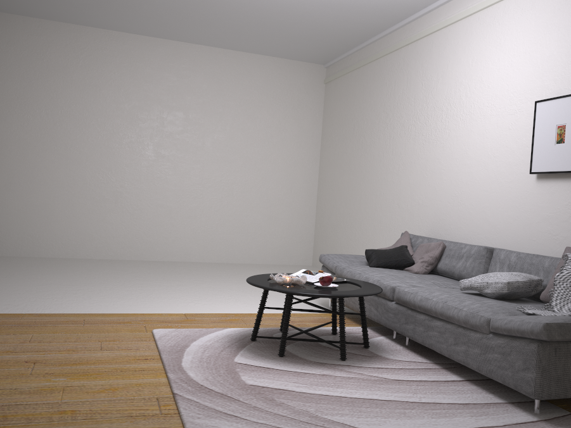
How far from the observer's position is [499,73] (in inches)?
191

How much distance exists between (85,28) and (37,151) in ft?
5.92

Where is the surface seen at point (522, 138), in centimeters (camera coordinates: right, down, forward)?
(195, -62, 453)

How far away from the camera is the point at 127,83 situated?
802 centimetres

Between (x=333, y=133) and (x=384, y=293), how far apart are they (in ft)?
15.2

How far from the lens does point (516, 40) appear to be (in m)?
4.66

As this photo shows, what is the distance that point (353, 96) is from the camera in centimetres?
785

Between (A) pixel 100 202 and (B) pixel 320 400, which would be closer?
(B) pixel 320 400

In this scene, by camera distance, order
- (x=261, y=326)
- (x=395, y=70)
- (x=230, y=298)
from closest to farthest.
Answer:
(x=261, y=326), (x=230, y=298), (x=395, y=70)

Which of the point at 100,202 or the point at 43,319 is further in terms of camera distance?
the point at 100,202

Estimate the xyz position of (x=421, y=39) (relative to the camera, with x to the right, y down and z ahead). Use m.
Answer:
(1.51, -1.94, 6.15)

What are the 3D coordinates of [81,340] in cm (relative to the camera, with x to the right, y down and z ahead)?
(-131, 82, 369)

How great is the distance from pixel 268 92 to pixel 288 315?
567 centimetres

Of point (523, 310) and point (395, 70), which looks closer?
point (523, 310)

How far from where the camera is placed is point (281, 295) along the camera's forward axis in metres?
5.99

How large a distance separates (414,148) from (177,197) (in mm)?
3725

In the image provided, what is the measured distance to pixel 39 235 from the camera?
7780mm

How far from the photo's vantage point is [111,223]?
8046 millimetres

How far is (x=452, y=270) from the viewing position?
4.67 metres

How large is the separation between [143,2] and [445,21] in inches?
137

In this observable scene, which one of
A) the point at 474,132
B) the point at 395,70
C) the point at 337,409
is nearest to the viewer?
the point at 337,409

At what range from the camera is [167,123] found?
8.22 metres

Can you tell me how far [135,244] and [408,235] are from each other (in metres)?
4.32
